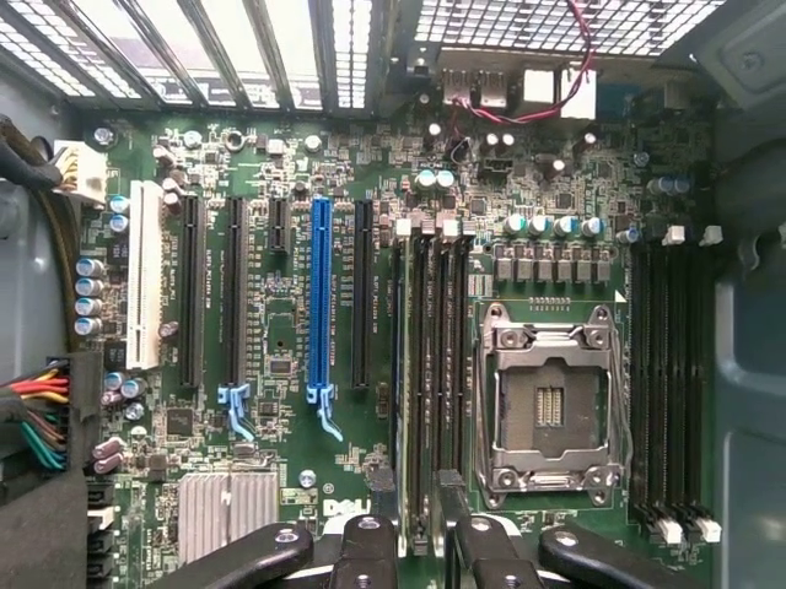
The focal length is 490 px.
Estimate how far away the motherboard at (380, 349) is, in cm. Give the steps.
Physical size ≈ 30.7 cm
Opposite edges: (101, 352), (708, 346)
Apparent size = √((708 − 101)² + (352 − 346)²) = 607 px
Depth = focal length × physical size ÷ apparent size = 490 × 30.7 ÷ 607 = 24.8 cm
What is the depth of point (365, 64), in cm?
18.8
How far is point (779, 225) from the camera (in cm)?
22.1
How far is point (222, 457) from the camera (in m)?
0.235
